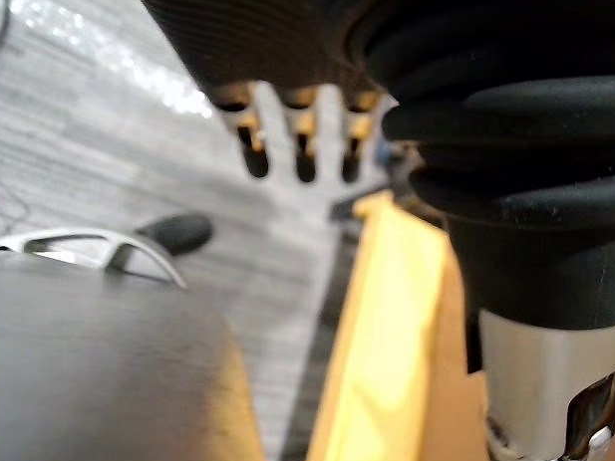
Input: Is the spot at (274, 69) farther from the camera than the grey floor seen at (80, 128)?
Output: no
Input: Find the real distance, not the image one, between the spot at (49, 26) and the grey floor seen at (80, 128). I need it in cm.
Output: Around 16.3 cm.
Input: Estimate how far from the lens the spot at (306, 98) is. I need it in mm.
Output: Roughly 113 mm from the viewpoint.
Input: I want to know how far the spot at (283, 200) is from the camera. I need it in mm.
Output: Its depth is about 618 mm.
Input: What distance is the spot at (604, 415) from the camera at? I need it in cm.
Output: Its depth is about 7.1 cm.
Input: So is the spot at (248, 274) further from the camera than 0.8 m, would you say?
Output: no
